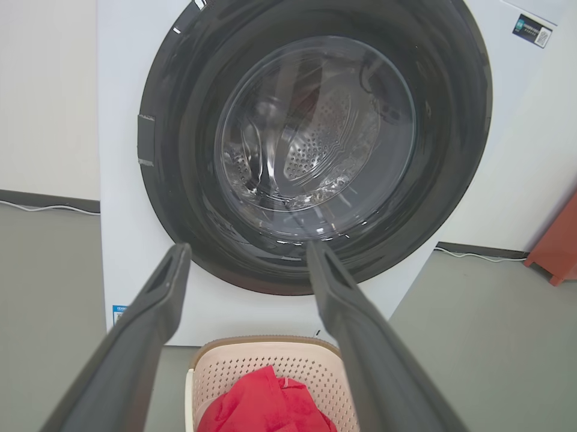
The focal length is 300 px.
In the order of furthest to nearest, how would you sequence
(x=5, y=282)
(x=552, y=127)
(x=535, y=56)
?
(x=552, y=127), (x=5, y=282), (x=535, y=56)

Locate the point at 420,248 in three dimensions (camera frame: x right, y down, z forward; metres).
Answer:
(0.236, 0.060, 0.563)

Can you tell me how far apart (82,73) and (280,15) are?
0.65m

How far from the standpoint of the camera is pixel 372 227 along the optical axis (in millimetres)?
485

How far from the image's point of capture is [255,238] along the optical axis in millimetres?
460

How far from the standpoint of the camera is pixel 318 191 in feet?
1.64

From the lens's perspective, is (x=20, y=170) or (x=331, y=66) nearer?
(x=331, y=66)

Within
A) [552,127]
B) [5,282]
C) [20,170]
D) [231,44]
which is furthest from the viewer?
[552,127]

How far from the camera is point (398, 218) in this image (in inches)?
18.89

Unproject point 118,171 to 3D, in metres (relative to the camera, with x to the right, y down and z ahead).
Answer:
(-0.237, -0.061, 0.379)

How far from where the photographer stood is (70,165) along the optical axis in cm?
78.4

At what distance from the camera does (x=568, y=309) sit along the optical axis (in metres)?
1.12

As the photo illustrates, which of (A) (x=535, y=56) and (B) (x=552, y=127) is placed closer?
(A) (x=535, y=56)

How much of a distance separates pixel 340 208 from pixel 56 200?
0.87 m

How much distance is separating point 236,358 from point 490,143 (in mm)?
538

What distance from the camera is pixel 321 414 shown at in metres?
0.51

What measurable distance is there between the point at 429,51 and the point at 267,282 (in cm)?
39.3

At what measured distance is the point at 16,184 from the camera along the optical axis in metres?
0.77

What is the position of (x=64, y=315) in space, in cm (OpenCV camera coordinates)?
(-46.7, 21.1, 55.3)

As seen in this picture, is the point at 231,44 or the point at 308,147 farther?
the point at 308,147

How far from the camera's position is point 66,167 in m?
0.78

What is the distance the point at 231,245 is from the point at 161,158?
0.551ft

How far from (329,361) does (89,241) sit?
0.69 meters
